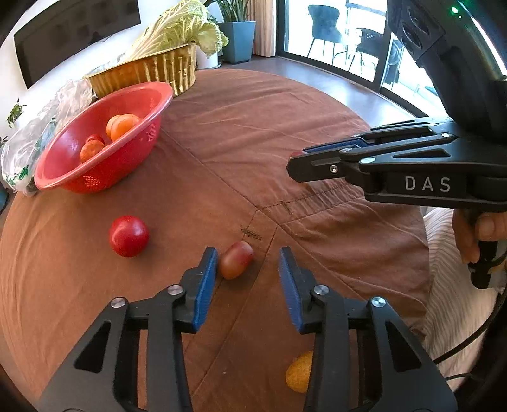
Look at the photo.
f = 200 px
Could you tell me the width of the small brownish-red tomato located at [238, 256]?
Maybe 0.017 m.
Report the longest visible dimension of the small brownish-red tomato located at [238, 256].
I'd say 0.025 m.
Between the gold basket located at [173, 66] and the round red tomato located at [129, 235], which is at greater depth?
The gold basket, by depth.
